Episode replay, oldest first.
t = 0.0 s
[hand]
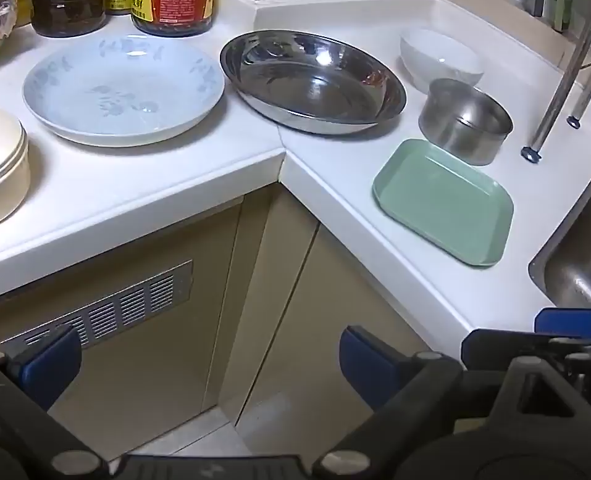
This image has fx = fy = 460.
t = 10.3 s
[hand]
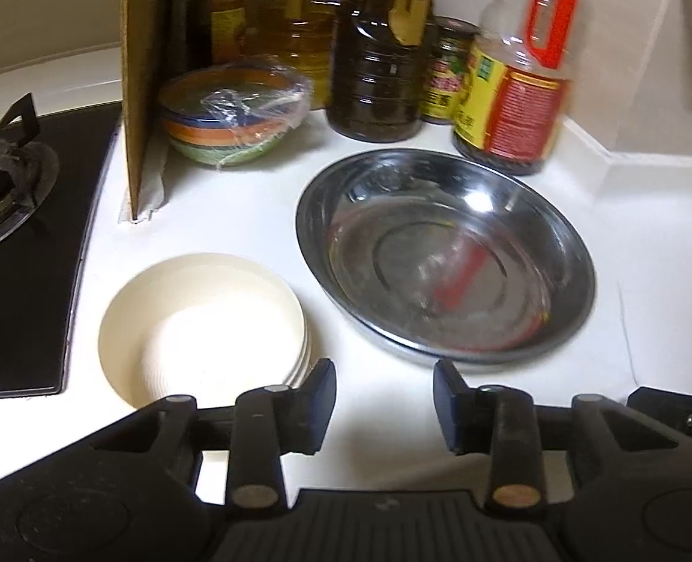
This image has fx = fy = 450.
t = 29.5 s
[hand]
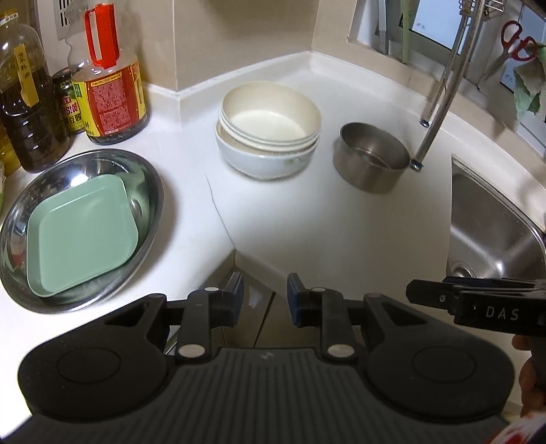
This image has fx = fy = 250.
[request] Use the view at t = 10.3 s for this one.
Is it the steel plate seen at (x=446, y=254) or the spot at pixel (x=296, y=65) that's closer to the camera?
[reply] steel plate seen at (x=446, y=254)
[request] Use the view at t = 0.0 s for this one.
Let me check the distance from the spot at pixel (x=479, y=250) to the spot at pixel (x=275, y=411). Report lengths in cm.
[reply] 50.1
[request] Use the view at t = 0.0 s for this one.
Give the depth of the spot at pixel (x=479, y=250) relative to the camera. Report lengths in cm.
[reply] 40.4
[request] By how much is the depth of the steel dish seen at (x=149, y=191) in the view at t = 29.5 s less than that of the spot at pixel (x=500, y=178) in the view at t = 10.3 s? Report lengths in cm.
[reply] 11.8
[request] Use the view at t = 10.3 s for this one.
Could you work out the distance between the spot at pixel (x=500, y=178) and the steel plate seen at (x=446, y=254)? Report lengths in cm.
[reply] 8.9
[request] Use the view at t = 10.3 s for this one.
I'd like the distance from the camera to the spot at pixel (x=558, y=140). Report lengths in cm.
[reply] 45.7
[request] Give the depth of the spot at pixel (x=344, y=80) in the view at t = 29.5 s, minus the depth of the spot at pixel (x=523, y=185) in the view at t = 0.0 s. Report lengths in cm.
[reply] 10.5
